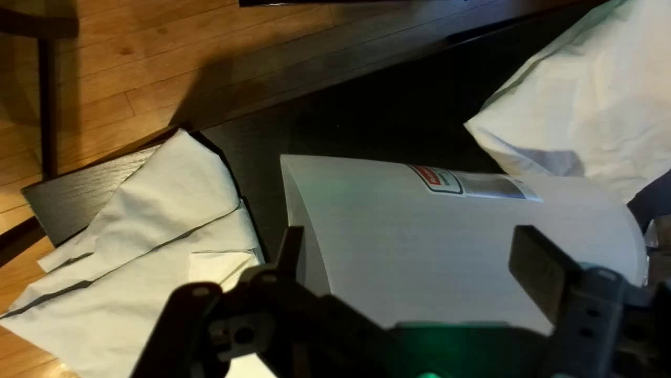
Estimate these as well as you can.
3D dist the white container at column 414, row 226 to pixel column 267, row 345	192 mm
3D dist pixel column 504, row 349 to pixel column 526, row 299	251 mm
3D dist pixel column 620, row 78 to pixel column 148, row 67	1039 mm
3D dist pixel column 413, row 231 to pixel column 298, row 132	183 mm
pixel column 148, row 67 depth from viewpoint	1032 mm
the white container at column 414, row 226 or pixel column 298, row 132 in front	the white container at column 414, row 226
